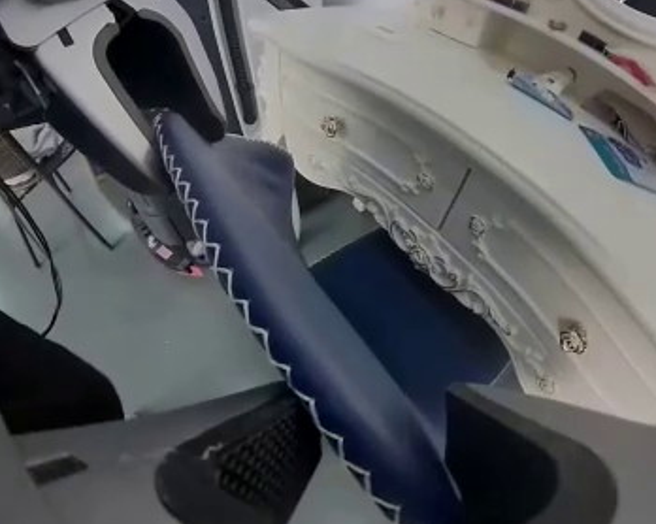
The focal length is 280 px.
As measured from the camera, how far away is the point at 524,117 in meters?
0.264

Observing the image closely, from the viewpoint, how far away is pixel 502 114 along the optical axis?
0.858ft

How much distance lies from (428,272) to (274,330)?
356mm

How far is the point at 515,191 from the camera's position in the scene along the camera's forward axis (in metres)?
0.214

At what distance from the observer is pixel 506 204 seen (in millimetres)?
244

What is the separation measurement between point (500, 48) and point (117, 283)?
138.1 centimetres

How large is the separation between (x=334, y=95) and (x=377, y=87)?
92 millimetres

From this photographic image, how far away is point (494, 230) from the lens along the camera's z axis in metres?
0.273

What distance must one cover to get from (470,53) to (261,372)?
36.93 inches

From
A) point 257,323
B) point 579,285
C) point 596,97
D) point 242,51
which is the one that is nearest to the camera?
point 257,323

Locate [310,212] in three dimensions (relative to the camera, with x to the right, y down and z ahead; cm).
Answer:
(-7.6, -20.5, 117.5)

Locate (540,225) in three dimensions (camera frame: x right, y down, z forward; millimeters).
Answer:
(194, -33, 217)

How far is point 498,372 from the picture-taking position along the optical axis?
0.473 meters

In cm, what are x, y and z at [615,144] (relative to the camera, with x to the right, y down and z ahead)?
(38.8, -16.3, 25.2)

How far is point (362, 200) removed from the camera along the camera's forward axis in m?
0.449

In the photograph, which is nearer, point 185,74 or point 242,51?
point 185,74

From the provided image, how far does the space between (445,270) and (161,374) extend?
922 millimetres

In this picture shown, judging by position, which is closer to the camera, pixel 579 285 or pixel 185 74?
pixel 185 74

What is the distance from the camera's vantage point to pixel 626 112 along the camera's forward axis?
10.56 inches

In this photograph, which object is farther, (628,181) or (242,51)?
(242,51)

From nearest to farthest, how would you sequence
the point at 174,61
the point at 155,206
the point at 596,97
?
the point at 174,61
the point at 596,97
the point at 155,206

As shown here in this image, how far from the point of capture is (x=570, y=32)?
296 millimetres

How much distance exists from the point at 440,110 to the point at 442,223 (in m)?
0.145
